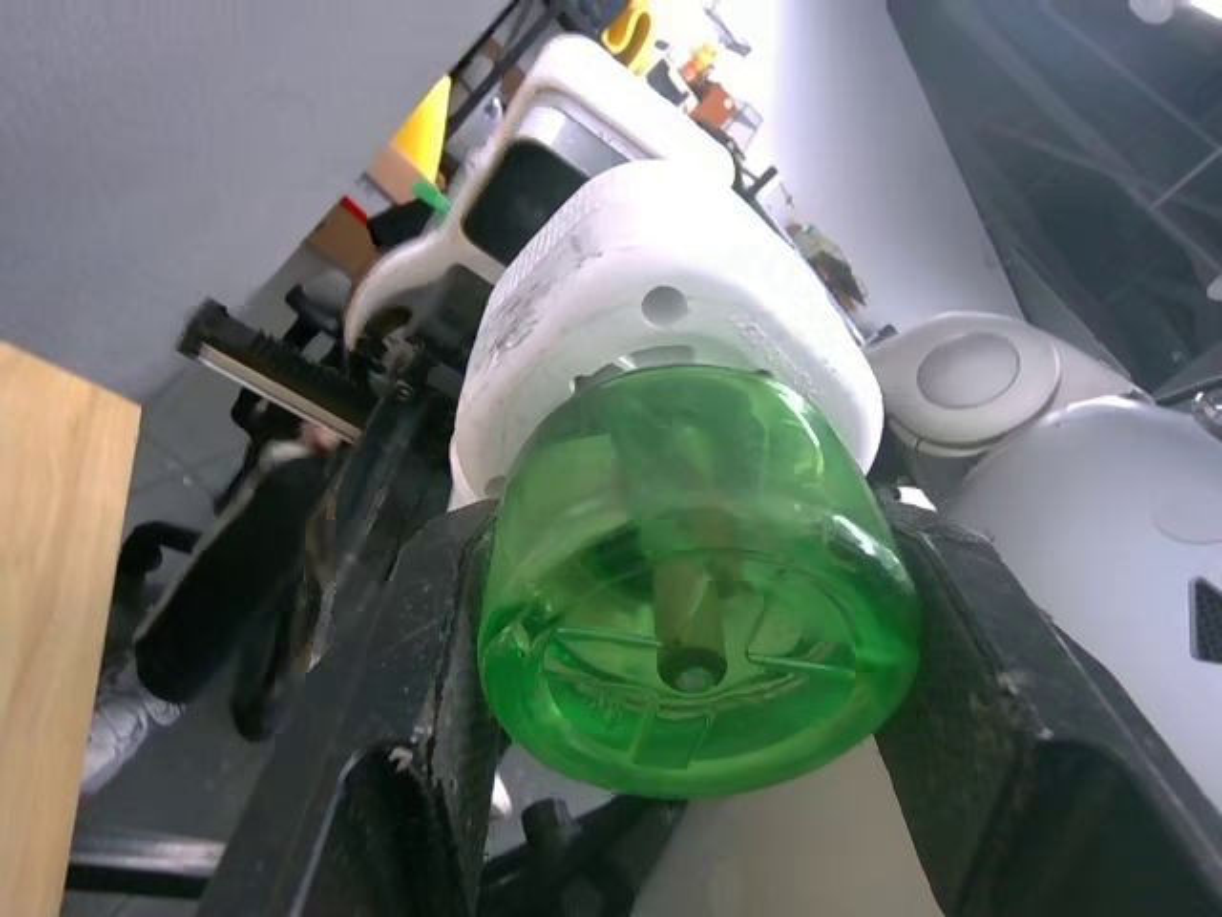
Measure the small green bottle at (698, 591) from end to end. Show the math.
Actual span: about 4.6 cm
Endpoints: (698, 367), (698, 795)
Apparent span = 795 - 367 = 428 px
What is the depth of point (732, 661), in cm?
7.3
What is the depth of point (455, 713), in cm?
6.6
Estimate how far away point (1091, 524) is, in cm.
23.4
